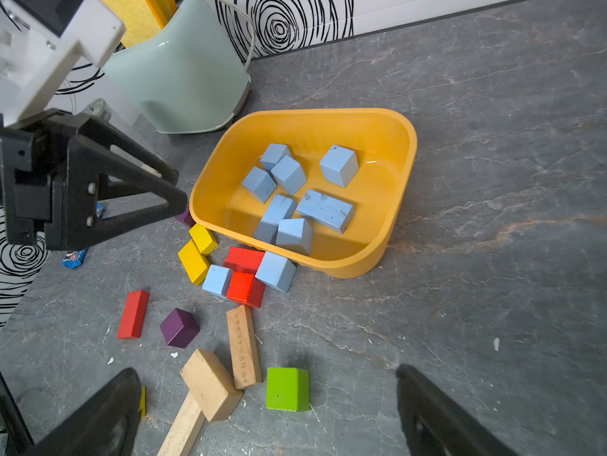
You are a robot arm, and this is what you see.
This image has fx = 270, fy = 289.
Prompt: I need to know which of pixel x=175, y=305 and pixel x=101, y=84 is farther from the camera. Answer in JSON.
Response: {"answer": "pixel x=101, y=84"}

Prompt: Depth estimate for pixel x=290, y=126, please. Use centimeters. Answer in JSON.
Response: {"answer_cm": 34.3}

Prompt: Pixel x=563, y=76 is how far from the camera? Use centimeters. Answer in JSON.
Response: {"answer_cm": 30.2}

Prompt: Does the gap between the lens and pixel x=558, y=223 exceed 54 cm? Answer in JSON.
Response: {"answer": false}

Prompt: distance from pixel x=558, y=223 to pixel x=232, y=423? Use centimeters. Answer in JSON.
Response: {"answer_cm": 33.0}

